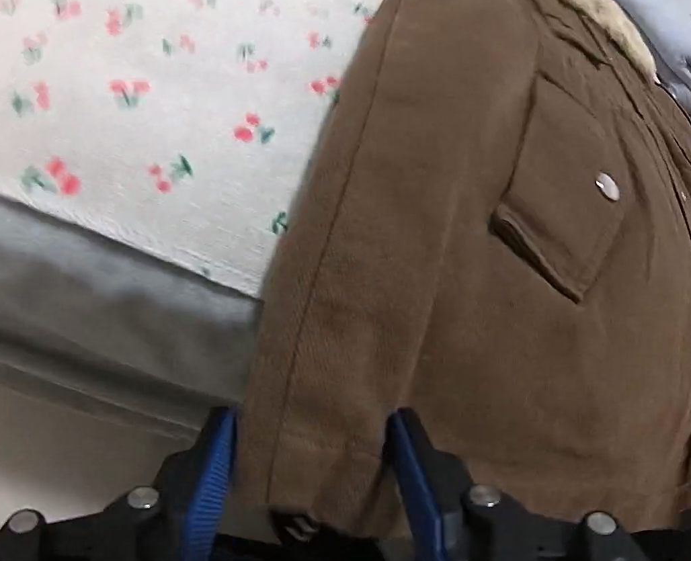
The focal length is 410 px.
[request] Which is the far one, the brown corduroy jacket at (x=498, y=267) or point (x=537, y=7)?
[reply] The more distant is point (x=537, y=7).
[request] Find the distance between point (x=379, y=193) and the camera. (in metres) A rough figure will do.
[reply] Roughly 0.12 metres from the viewpoint.
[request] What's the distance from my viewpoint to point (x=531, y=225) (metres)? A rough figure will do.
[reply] Somewhere near 0.14 metres.
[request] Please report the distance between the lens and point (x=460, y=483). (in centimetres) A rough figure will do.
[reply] Point (x=460, y=483) sits about 8 centimetres away.
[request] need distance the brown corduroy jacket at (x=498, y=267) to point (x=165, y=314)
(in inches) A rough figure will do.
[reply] Roughly 4 inches in a straight line.
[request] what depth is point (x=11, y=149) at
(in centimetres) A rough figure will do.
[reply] About 8 centimetres from the camera.
